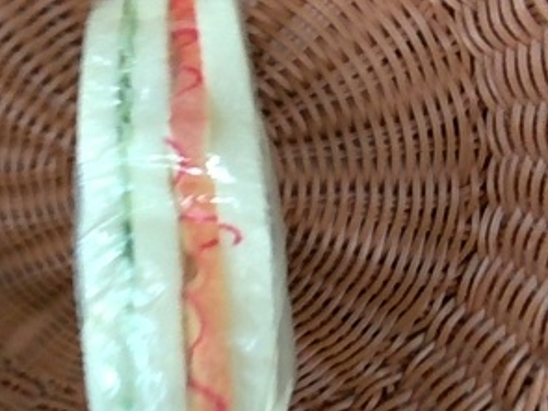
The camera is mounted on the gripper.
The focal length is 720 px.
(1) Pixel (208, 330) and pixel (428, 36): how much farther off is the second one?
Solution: Roughly 2.7in.
